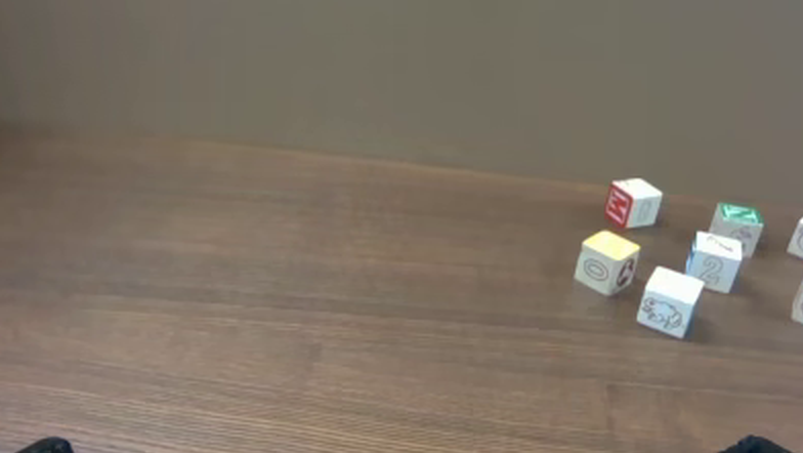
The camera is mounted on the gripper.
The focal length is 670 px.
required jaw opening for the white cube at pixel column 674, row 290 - 1.2 in.
